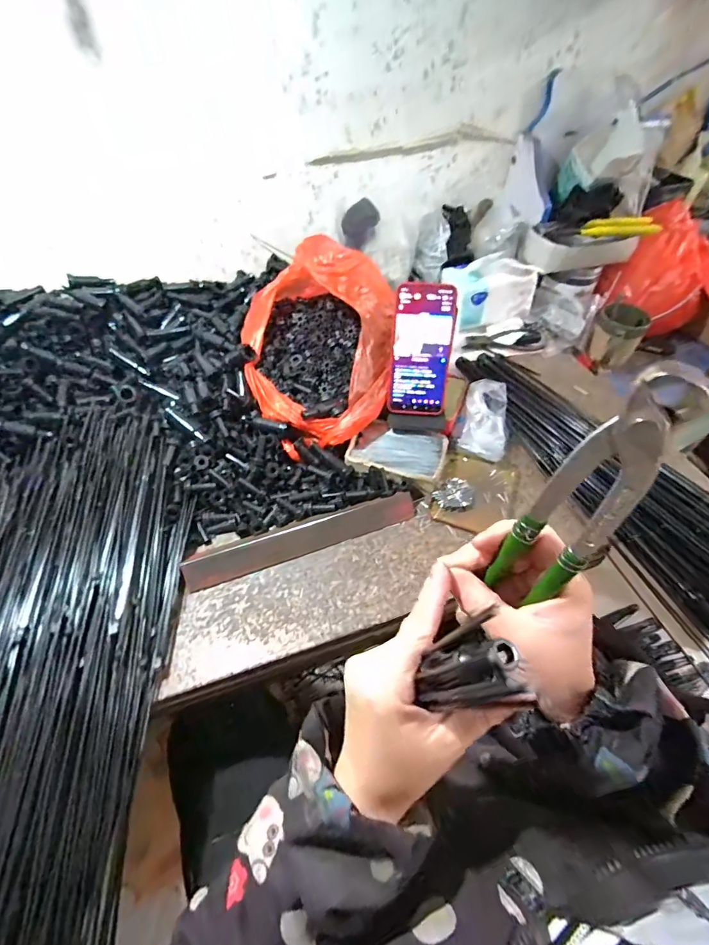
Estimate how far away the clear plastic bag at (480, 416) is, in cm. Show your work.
Edges: (490, 379), (477, 457)
Physical size across the view ≈ 11.6 cm
Size in the image = √((490 - 477)² + (457 - 379)²) = 79 px
Focal length ≈ 410 px
Distance = focal length × physical size / size in the image = 410 × 11.6 / 79 = 60.2 cm
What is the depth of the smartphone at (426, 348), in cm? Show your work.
Edges: (429, 283), (418, 416)
Physical size across the view ≈ 17.6 cm
Size in the image = √((429 - 418)² + (416 - 283)²) = 133 px
Distance = focal length × physical size / size in the image = 410 × 17.6 / 133 = 54.3 cm
